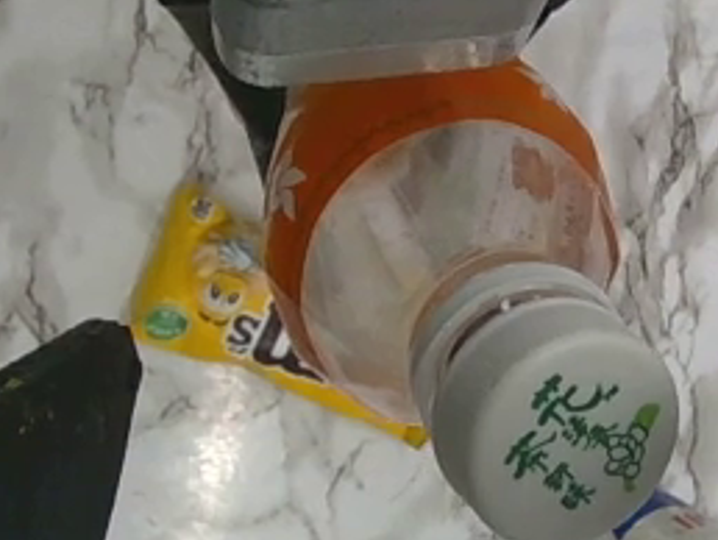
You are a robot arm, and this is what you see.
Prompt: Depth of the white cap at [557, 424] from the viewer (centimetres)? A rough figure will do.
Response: approximately 13 centimetres

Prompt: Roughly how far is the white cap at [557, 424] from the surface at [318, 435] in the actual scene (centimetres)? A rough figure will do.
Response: approximately 32 centimetres

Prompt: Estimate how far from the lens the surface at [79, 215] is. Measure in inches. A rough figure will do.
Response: approximately 16 inches

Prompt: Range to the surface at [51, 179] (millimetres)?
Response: approximately 406 millimetres

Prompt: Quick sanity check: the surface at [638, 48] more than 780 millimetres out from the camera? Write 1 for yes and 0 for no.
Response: 0

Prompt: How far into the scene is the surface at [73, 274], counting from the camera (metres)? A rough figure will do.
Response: approximately 0.41 metres

